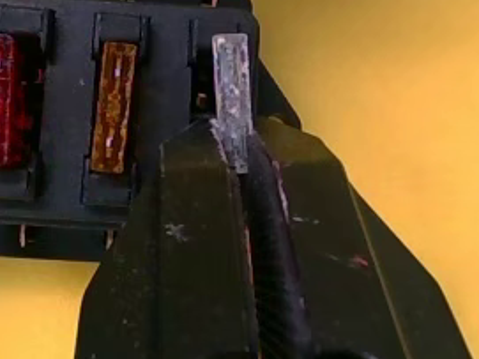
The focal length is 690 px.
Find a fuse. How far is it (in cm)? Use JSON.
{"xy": [121, 55], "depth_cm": 10.8}
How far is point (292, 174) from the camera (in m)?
0.08
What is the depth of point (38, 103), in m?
0.11
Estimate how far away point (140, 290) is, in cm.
6.5
